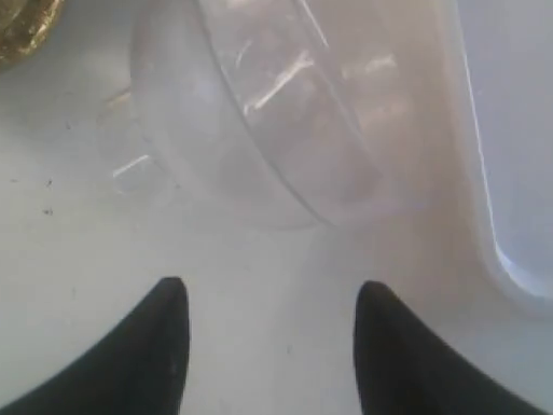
Operator: camera to the point at (x=531, y=330) distance pls
Answer in a sentence.
Robot: That's 0.190 m.
Operator: What's the distance to the point at (x=69, y=252) from the camera position? Tell me briefly.
Robot: Around 0.180 m.
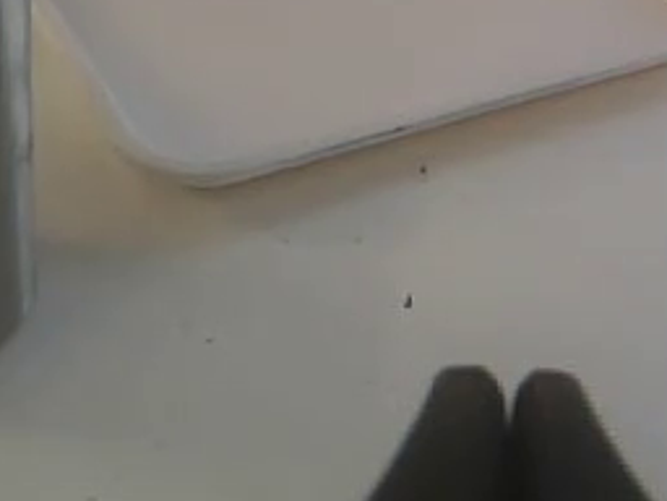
Operator: camera to the point at (x=6, y=97) distance pls
Answer in a sentence.
Robot: That's 0.287 m.
Operator: What's the distance to the point at (x=162, y=275) from the camera position? Tell me briefly.
Robot: Around 0.358 m.
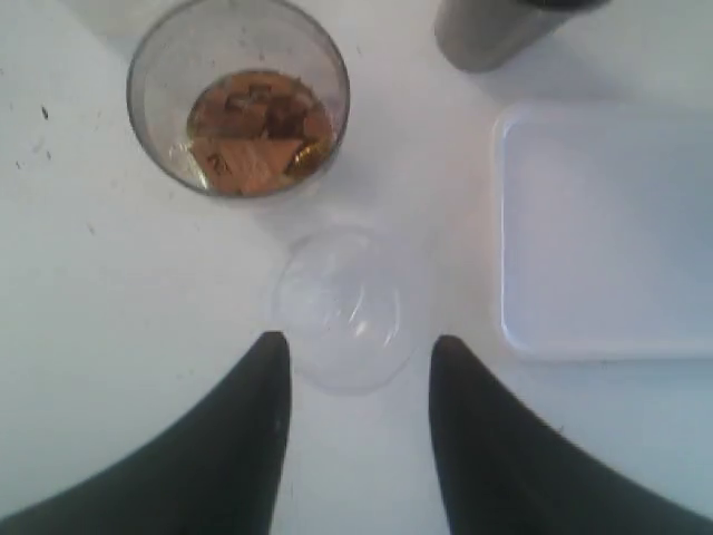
Operator: camera to the point at (x=158, y=472) distance pls
Answer in a sentence.
Robot: That's 0.068 m.
Operator: What's the distance to the point at (x=386, y=320) from the camera position? Tell me briefly.
Robot: Around 0.359 m.
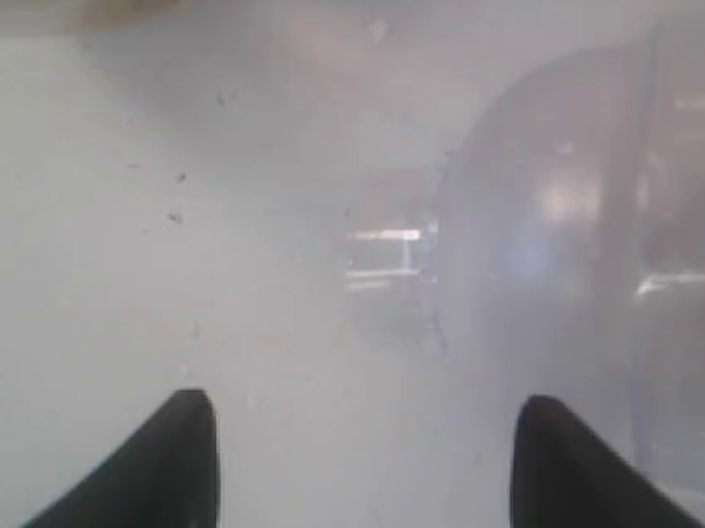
Operator: camera to the point at (x=448, y=30) distance pls
Answer in a sentence.
Robot: That's 0.177 m.
Operator: What's the distance to the point at (x=113, y=18) from the camera position? Tell me briefly.
Robot: Around 0.178 m.
